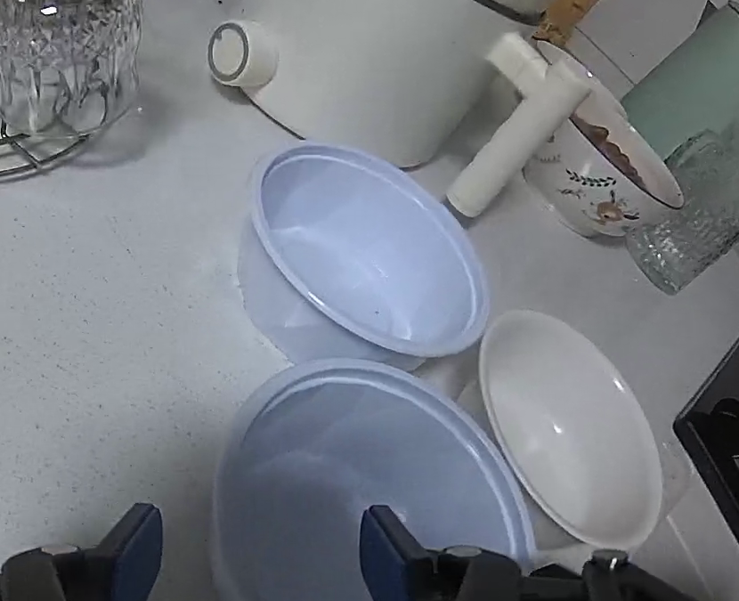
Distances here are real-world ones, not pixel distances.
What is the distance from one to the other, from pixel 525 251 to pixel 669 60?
0.363m

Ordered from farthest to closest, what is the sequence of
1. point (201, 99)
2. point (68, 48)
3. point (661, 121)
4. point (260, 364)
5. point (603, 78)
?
point (603, 78) > point (661, 121) > point (201, 99) > point (260, 364) > point (68, 48)

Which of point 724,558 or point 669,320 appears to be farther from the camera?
point 669,320

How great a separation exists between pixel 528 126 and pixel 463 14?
2.78 inches

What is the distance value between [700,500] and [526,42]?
31.2 centimetres

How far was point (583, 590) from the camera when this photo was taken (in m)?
0.095

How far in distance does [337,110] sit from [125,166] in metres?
0.129

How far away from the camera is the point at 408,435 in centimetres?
24.9

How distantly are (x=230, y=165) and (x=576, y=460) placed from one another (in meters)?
0.236

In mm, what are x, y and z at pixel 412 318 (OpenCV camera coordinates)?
(21, 8, 329)

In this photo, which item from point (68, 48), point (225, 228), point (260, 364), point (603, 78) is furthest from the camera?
point (603, 78)

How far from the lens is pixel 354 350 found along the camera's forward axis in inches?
10.20

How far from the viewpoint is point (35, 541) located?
17.7 centimetres

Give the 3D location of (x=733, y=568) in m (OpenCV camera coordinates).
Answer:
(0.259, 0.173, 0.385)

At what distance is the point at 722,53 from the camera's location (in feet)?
1.894

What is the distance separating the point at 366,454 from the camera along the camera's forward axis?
255 millimetres

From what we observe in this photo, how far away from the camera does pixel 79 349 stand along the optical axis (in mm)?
228

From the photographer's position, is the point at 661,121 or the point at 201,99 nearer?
the point at 201,99

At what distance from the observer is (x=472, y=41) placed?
342 millimetres

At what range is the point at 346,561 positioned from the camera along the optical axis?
9.17 inches

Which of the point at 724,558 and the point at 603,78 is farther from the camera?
the point at 603,78

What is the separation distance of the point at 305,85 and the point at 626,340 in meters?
0.285

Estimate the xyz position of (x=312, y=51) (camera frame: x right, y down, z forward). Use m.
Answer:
(-0.027, -0.138, 0.350)
